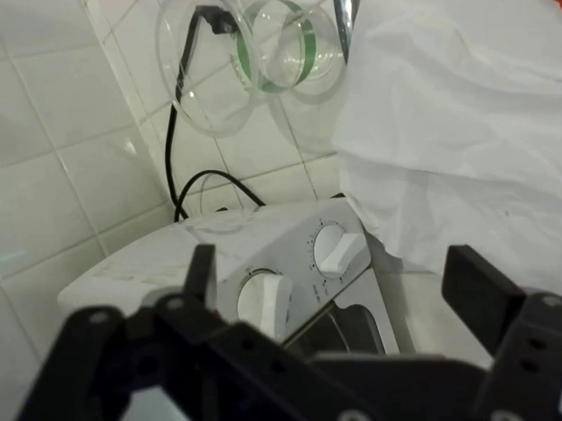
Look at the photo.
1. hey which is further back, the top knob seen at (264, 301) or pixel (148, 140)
Pixel (148, 140).
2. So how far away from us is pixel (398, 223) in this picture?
316 mm.
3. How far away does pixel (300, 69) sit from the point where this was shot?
307 mm.
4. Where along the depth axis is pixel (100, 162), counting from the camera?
534 mm.
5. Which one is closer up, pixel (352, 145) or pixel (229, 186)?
Pixel (352, 145).
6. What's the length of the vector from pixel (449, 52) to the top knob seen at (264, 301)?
199 mm.
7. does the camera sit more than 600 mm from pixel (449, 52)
No.
